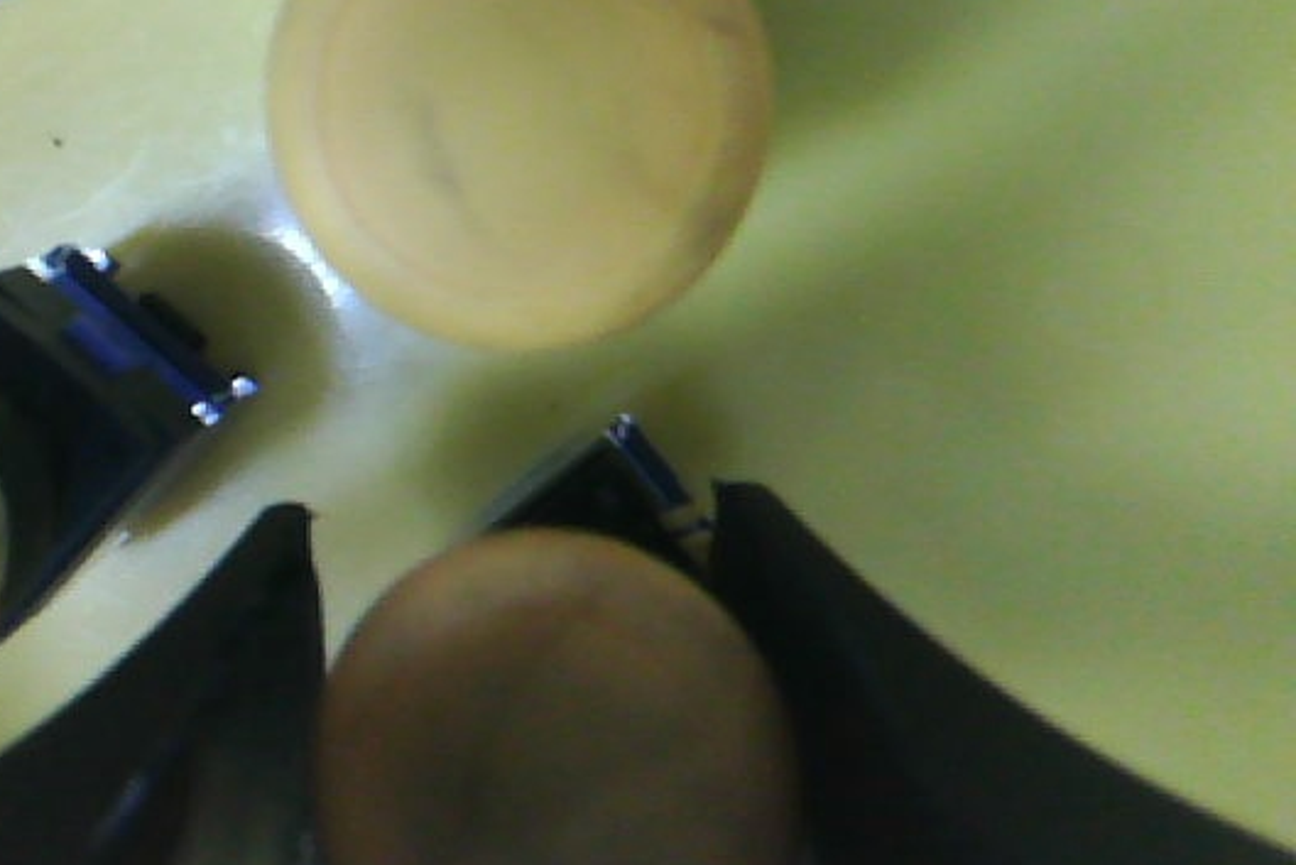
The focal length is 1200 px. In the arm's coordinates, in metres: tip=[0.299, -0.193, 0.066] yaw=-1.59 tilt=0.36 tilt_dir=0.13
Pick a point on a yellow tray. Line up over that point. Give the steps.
Yellow tray: at (993, 324)
Where the gripper would land: (534, 589)
Error right in the picture ≈ 0.061 m
Error up in the picture ≈ 0.021 m
Picture right, in the arm's axes = (cos(yaw), sin(yaw)) = (cos(-1.59), sin(-1.59)) = (-0.019, -1.000)
Picture up, in the arm's axes = (-sin(yaw), cos(yaw)) = (1.000, -0.019)
Move = error right × picture right + error up × picture up = 0.061 × (-0.019, -1.000) + 0.021 × (1.000, -0.019) = (0.020, -0.061) m
New position = tip + move = (0.299, -0.193) + (0.020, -0.061) = (0.319, -0.254) m
Length of the move = √(0.020² + (-0.061)²) = 0.064 m
Already lined up (within 0.02 m)? 0.064 ≥ 0.02, so no
